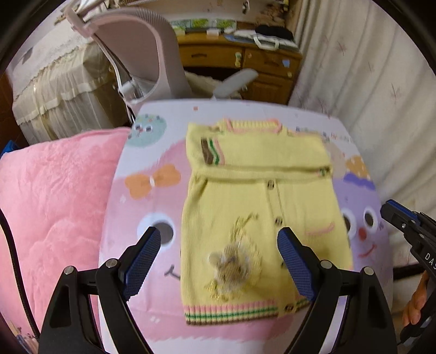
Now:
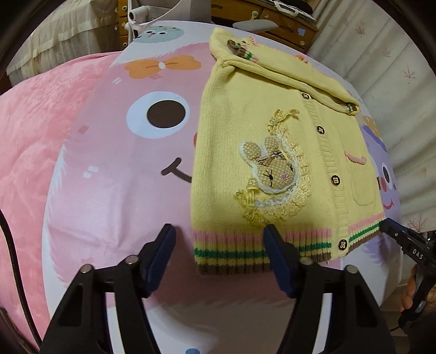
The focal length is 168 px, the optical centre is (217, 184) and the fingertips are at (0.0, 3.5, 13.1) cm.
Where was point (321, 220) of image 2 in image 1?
[268, 294]
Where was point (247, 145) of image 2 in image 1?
[211, 256]
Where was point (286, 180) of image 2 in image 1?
[235, 277]
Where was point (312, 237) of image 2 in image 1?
[259, 305]
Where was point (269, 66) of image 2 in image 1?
[235, 165]
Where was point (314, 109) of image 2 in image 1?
[278, 196]
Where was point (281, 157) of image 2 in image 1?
[233, 262]
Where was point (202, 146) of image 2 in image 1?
[184, 261]
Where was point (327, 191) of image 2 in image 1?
[275, 274]
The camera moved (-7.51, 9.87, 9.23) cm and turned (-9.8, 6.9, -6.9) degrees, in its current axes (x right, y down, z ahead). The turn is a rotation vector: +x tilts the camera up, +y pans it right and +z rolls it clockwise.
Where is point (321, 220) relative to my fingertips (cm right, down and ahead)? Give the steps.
Match in image 1: (268, 294)
Lens distortion: too large to triangulate
Depth by eye ~ 14.7 cm
Right of the camera ~ 10.9 cm
Down from the camera ~ 3.7 cm
From the fingertips = (right, down, depth) - fingertips = (10.9, 3.7, 14.7) - (0.0, 3.5, 13.1) = (10.9, 0.2, 1.6) cm
If I closed now, would that point be between the fingertips? no
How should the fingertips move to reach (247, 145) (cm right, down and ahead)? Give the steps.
Match in image 1: (211, 256)
Lens distortion: too large to triangulate
Depth by eye ~ 15.5 cm
Right of the camera ~ 2.9 cm
Down from the camera ~ -3.8 cm
From the fingertips = (right, down, depth) - fingertips = (2.9, -3.8, 15.5) - (0.0, 3.5, 13.1) = (2.9, -7.3, 2.4) cm
If I closed now, would that point be between the fingertips? no
